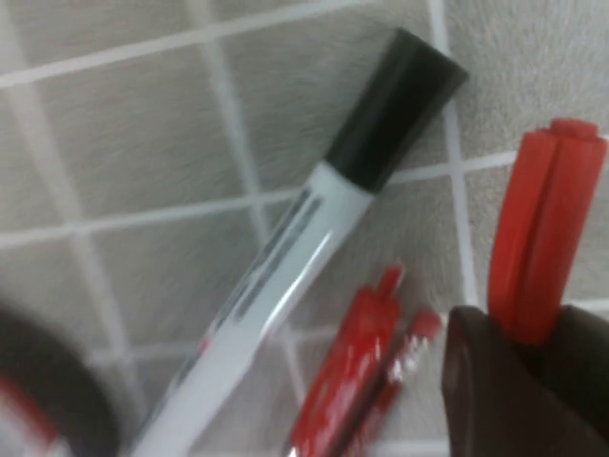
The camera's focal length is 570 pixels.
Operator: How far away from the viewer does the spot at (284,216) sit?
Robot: Roughly 5.9 inches.
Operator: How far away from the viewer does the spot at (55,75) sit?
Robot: Roughly 5.9 inches.
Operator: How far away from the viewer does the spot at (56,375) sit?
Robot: Roughly 6.9 inches.
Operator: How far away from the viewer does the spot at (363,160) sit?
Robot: Roughly 5.3 inches.
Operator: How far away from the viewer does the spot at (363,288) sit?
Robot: Roughly 6.2 inches.
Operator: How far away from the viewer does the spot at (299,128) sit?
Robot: Roughly 5.7 inches.
